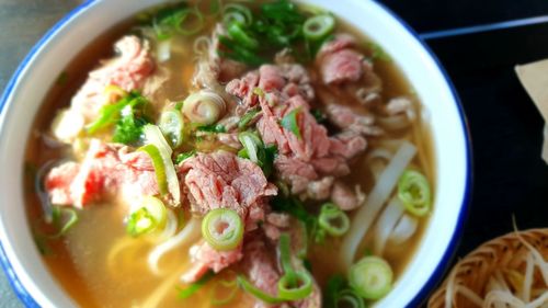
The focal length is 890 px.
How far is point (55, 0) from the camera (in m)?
0.466
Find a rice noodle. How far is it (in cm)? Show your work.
Position in the image: (375, 202)
Opposite edges: (342, 264), (409, 143)
Size in pixels = √((409 − 342)² + (264 − 143)²) = 138 px
Physical size ≈ 6.3 cm
Distance from the camera = focal length × physical size ÷ size in pixels = 890 × 6.3 ÷ 138 = 40.6 cm
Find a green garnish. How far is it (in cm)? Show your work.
Position in the image: (123, 117)
Opposite edges: (89, 133), (147, 103)
Size in pixels = √((147 − 89)² + (133 − 103)²) = 65 px
Physical size ≈ 2.5 cm
Distance from the camera = focal length × physical size ÷ size in pixels = 890 × 2.5 ÷ 65 = 34.2 cm
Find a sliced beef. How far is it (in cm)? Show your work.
Position in the image: (102, 177)
Opposite edges: (45, 185), (153, 169)
Size in pixels = √((153 − 45)² + (185 − 169)²) = 109 px
Physical size ≈ 4.7 cm
Distance from the camera = focal length × physical size ÷ size in pixels = 890 × 4.7 ÷ 109 = 38.4 cm
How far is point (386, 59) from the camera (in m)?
0.430
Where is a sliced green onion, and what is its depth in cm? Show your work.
Position in the image: (166, 156)
Opposite edges: (150, 124), (180, 202)
Size in pixels = √((180 − 150)² + (202 − 124)²) = 84 px
Physical size ≈ 2.9 cm
Distance from the camera = focal length × physical size ÷ size in pixels = 890 × 2.9 ÷ 84 = 30.7 cm
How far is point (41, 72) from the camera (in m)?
0.399
